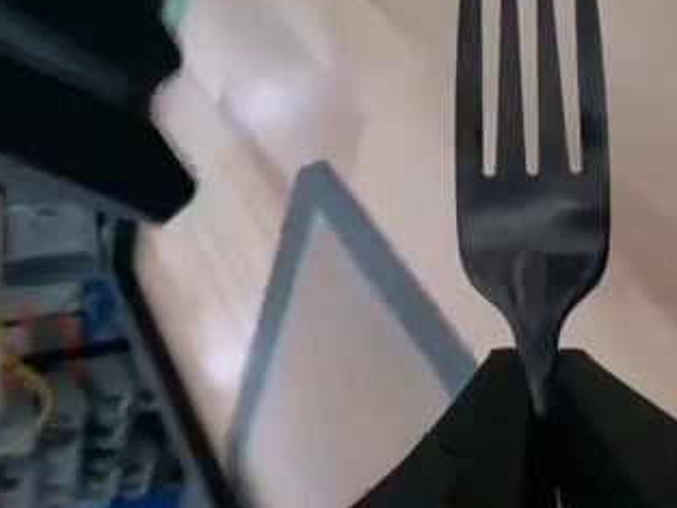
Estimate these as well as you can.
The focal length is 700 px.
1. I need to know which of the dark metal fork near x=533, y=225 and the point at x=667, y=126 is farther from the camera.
The point at x=667, y=126.
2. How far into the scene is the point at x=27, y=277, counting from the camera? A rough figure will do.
2729 mm.
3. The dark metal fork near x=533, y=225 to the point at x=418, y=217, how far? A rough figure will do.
196 mm.
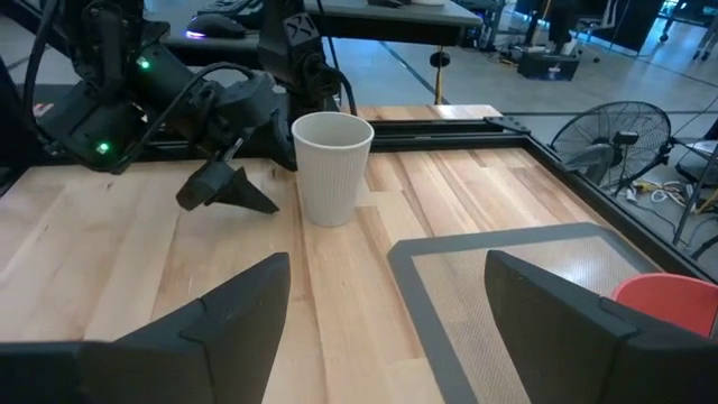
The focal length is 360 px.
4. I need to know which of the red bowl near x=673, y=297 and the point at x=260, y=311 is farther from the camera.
The red bowl near x=673, y=297.
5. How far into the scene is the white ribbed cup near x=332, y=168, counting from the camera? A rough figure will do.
360 mm.
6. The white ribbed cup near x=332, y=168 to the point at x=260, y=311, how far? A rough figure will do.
286 mm.
